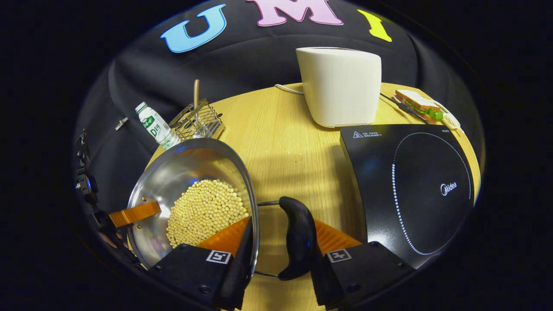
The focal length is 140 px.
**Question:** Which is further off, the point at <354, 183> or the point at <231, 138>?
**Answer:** The point at <231, 138>

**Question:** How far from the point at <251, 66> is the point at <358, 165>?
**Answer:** Approx. 0.585 metres

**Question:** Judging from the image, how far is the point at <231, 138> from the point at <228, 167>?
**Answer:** Approx. 0.146 metres

